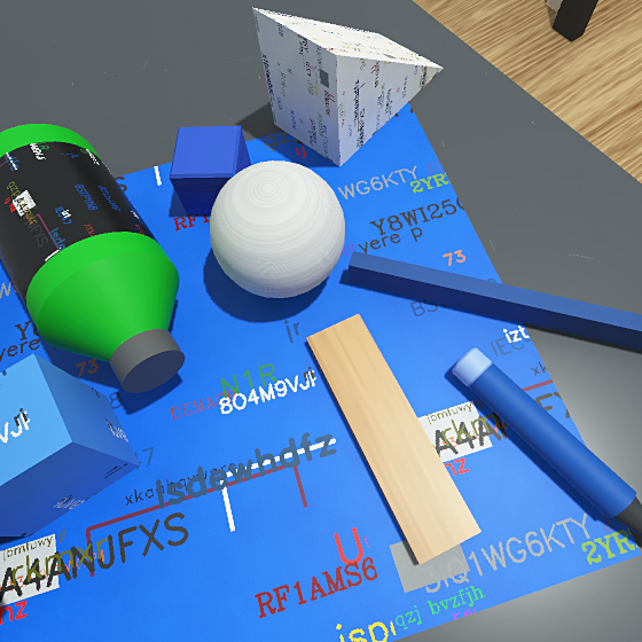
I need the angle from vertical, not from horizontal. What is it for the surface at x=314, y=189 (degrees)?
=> 52°
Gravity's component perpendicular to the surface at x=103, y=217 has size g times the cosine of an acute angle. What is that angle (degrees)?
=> 36°
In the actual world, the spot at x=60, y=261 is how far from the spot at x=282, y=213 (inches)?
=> 4 inches
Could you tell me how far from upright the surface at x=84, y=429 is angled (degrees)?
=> 0°
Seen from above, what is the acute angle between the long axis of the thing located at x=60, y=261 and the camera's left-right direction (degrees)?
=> 54°
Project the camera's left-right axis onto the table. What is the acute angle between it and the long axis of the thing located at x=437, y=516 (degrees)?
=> 65°
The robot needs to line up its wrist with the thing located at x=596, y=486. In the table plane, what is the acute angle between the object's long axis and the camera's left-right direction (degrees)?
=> 49°
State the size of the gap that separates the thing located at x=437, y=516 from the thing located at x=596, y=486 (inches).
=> 1 inch
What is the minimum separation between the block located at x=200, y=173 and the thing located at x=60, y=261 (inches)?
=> 1 inch
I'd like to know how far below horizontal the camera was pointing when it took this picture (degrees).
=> 66°
